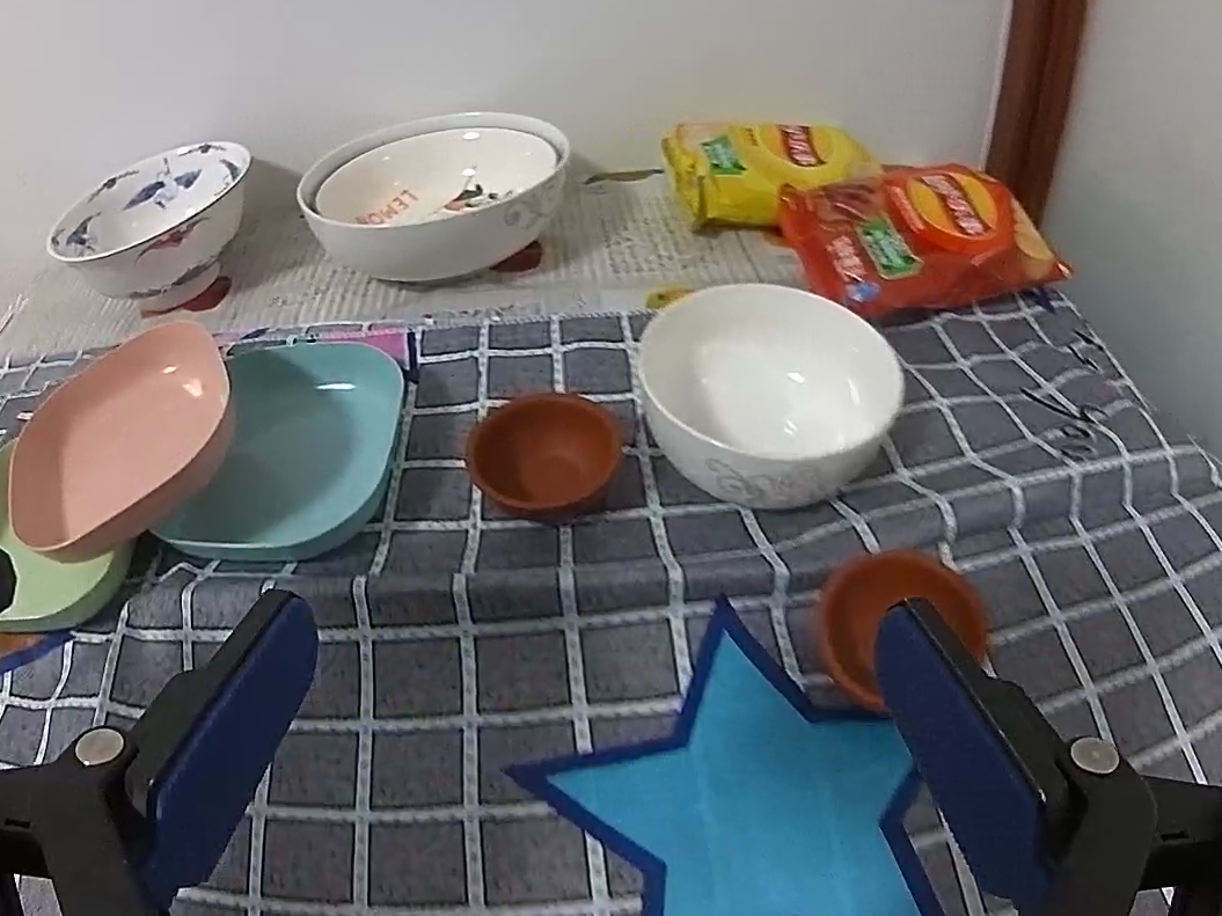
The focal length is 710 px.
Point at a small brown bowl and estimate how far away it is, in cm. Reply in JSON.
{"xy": [544, 456], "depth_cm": 34.1}
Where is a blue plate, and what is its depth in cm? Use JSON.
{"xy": [300, 483], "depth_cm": 34.5}
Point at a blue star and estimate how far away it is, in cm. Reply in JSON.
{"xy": [756, 818], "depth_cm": 21.9}
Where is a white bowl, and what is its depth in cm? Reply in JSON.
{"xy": [769, 394], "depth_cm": 35.8}
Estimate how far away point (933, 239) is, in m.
0.41
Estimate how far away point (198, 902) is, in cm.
18.8
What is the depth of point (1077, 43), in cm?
47.8
